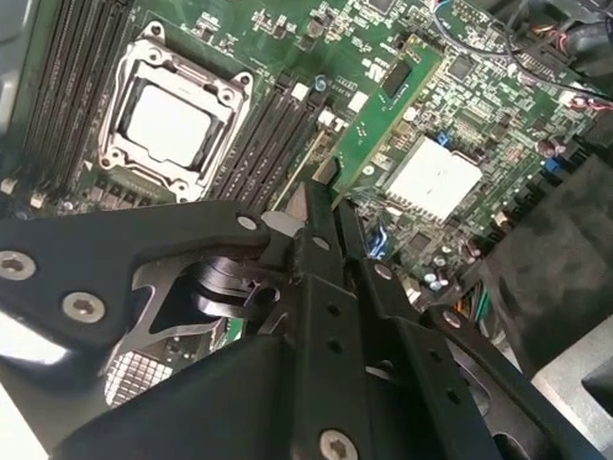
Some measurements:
Checking the point at (67, 48) against the point at (131, 368), the farther from the camera turns out to be the point at (131, 368).
The estimated depth of the point at (422, 254) from the camera is 34.6 cm.
Measured from the camera, the point at (333, 96) is 28.9 cm away.
The distance from the camera to the point at (405, 120) is 29.4 cm.
Of the point at (211, 106) and the point at (486, 222), the one farther from the camera is the point at (486, 222).
The vector from the point at (405, 120) to the point at (333, 96) has a length of 4.5 cm.
Measured in 3D, the distance from the point at (67, 48) to the point at (486, 222) is 28.2 cm.
